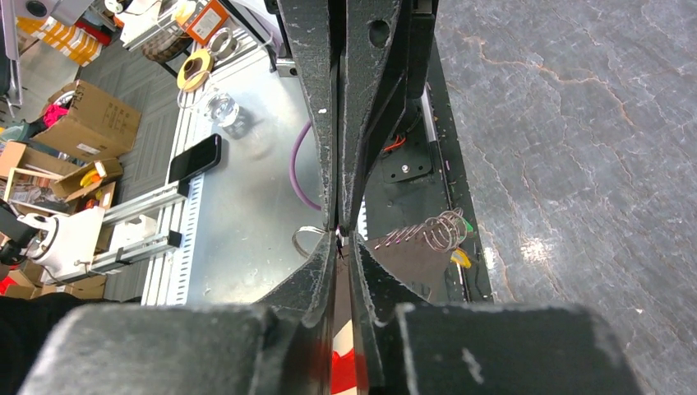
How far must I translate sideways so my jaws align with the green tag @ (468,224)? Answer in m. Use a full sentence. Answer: The lateral offset of the green tag @ (468,224) from the gripper fingertips is 0.153 m to the right.
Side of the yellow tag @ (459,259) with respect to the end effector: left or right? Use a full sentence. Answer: The lateral correction needed for the yellow tag @ (459,259) is to the right.
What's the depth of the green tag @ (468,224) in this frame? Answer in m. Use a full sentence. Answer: Seen from the camera, the green tag @ (468,224) lies at a depth of 0.436 m.
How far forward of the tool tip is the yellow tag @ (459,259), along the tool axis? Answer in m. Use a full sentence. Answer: Measured along the approach axis, the fingertips are short of the yellow tag @ (459,259) by 0.129 m.
